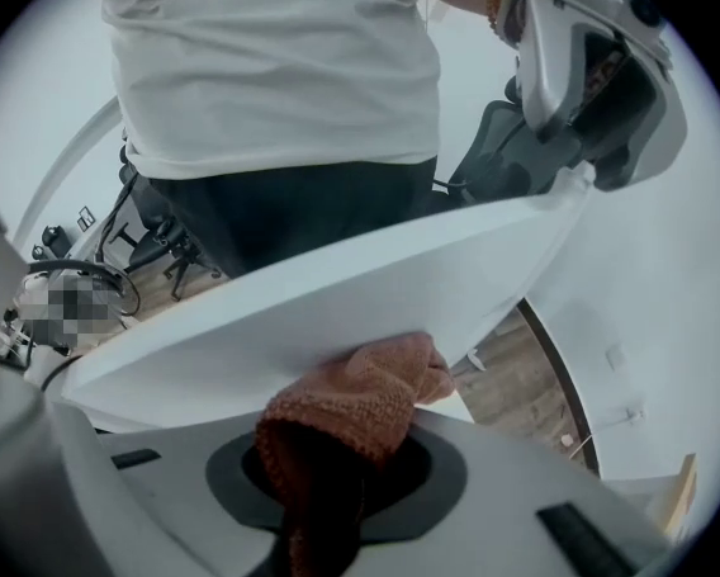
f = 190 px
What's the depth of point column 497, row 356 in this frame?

~79.0 cm

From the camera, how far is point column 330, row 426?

~4.7 cm

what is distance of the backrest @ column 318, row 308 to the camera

~5.2 cm

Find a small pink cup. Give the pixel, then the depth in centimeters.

I can't answer that: there isn't a small pink cup in the photo.

